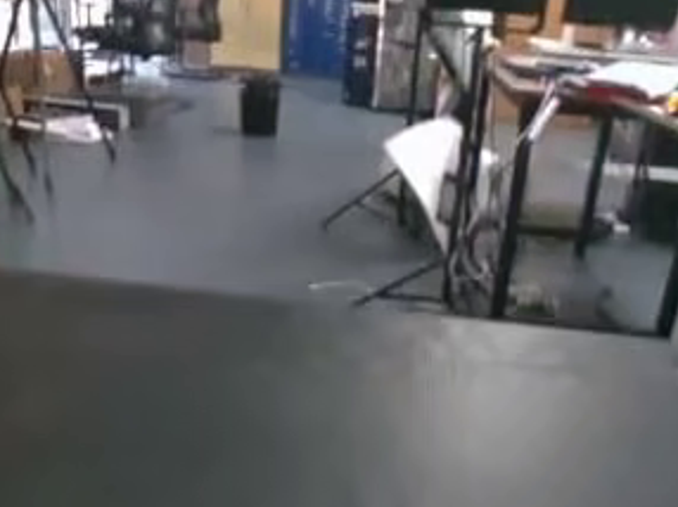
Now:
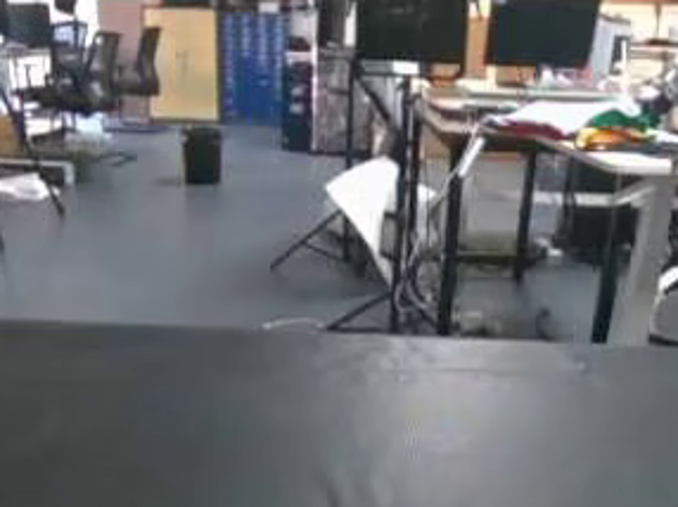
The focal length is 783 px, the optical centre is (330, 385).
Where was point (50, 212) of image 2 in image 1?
[102, 155]
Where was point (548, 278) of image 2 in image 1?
[613, 255]
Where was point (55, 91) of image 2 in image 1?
[115, 31]
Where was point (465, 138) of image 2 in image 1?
[538, 98]
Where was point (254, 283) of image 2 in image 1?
[302, 241]
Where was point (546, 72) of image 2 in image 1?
[628, 33]
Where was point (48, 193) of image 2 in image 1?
[101, 135]
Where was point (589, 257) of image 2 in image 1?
[661, 235]
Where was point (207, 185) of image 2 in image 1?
[263, 137]
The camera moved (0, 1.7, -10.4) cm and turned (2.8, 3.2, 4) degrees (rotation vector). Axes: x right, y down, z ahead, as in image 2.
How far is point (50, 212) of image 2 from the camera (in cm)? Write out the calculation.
Same point in image 1: (102, 155)
Lens distortion: small
Corrected for the turn = (102, 155) rotated by (-2.8, -3.2, -4) degrees = (43, 210)
Parallax in x = 43 − 50 = -7 px, too small to triangulate
Estimated depth ≈ 442.5 cm
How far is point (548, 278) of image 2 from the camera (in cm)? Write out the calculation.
Same point in image 1: (613, 255)
Lens distortion: small
Corrected for the turn = (613, 255) rotated by (-2.8, -3.2, -4) degrees = (555, 279)
Parallax in x = 555 − 548 = 7 px, too small to triangulate
Estimated depth ≈ 344.7 cm
